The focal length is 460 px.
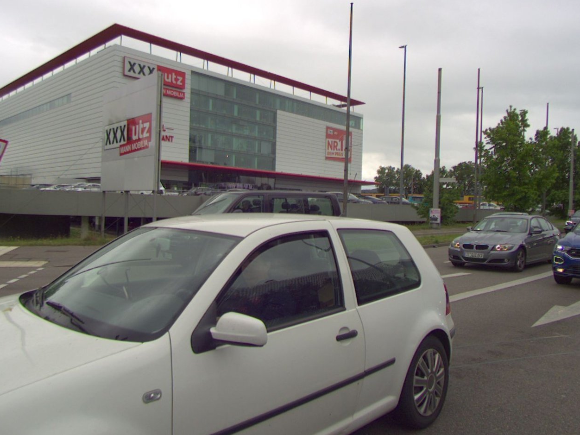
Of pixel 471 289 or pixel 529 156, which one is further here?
pixel 529 156

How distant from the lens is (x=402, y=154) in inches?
1534

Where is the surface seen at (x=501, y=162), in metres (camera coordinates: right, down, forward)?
(19.20, -4.91, 44.31)

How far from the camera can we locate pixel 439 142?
97.3 ft

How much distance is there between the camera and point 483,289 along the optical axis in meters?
9.07

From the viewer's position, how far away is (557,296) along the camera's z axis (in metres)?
8.62

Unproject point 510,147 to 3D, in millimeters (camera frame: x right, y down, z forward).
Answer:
(19741, -6137, 43807)

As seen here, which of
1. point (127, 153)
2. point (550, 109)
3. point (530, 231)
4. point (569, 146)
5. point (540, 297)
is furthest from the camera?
point (569, 146)

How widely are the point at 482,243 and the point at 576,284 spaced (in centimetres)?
264

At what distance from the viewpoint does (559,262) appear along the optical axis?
33.0 feet

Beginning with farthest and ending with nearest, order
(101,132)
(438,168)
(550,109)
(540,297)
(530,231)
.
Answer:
(550,109) > (438,168) > (101,132) > (530,231) > (540,297)

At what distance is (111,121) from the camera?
1900cm

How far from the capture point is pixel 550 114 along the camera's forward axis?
47348 millimetres

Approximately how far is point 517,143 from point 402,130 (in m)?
13.0

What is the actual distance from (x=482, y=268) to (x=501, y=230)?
4.06 ft

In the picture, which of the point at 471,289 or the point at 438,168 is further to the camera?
the point at 438,168

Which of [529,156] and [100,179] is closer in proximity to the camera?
[100,179]

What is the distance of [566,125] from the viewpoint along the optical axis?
55912 millimetres

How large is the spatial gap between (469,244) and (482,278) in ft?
6.58

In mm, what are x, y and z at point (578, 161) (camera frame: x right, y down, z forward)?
(31613, -5982, 54274)

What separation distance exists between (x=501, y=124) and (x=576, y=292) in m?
39.4

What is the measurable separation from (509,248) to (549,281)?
1757 millimetres

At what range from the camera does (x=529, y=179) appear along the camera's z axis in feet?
141
